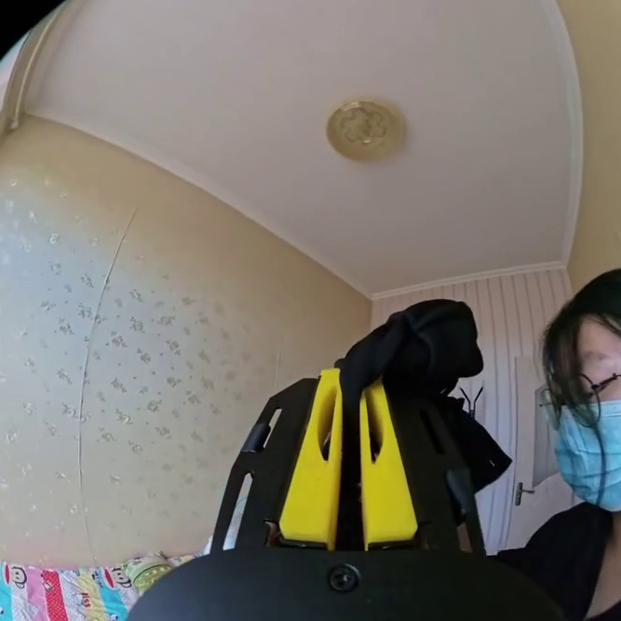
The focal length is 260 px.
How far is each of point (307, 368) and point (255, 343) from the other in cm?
65.5

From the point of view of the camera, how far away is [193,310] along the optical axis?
6.315 feet

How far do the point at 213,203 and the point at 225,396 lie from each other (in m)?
1.625

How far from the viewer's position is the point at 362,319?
3488 mm

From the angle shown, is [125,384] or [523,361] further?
[523,361]

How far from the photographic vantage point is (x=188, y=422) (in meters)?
1.691

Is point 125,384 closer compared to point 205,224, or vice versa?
point 125,384

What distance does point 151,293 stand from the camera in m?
1.717

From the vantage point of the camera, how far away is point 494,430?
6.518 feet

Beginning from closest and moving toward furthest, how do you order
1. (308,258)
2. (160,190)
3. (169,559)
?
1. (169,559)
2. (160,190)
3. (308,258)

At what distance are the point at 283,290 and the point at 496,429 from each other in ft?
8.486

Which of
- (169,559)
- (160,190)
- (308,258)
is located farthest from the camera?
(308,258)

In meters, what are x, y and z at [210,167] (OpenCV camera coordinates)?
(-0.820, -1.174, 1.954)

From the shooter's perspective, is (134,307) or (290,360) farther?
(290,360)

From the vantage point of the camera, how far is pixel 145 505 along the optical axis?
126.4 cm

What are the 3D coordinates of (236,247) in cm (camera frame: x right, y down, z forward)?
(-65.1, -56.9, 230.9)

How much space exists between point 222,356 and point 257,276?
798 mm

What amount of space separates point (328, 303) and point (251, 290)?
3.294ft

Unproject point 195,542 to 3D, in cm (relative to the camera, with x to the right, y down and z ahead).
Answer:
(-98.1, 163.7, 137.3)

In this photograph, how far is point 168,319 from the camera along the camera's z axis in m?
1.778

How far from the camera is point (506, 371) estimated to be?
2223mm

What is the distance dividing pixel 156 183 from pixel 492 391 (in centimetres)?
365.3

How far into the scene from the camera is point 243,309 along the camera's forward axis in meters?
2.244
